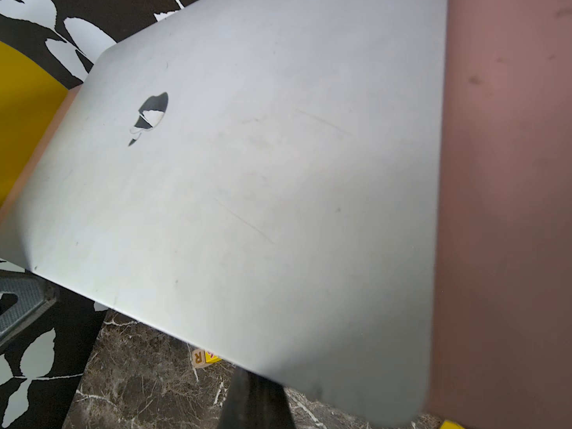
Of the spot at pixel 146,69 and the spot at pixel 300,378, the one farther from the camera is the spot at pixel 146,69.
The vector from the pinkish shelf board at pixel 532,179 to the spot at pixel 550,165 has a length of 0.005 meters.
In terms of distance to the camera, between the pinkish shelf board at pixel 532,179 and the spot at pixel 281,183 the larger belongs to the spot at pixel 281,183.
Relative to the camera, the spot at pixel 473,377 sits at a depth of 0.069 meters.
When the spot at pixel 353,244 and the spot at pixel 254,16 are compared by camera distance, the farther is the spot at pixel 254,16.
The real-world distance between the spot at pixel 473,377 and the spot at pixel 300,378 is approximately 0.042 meters.
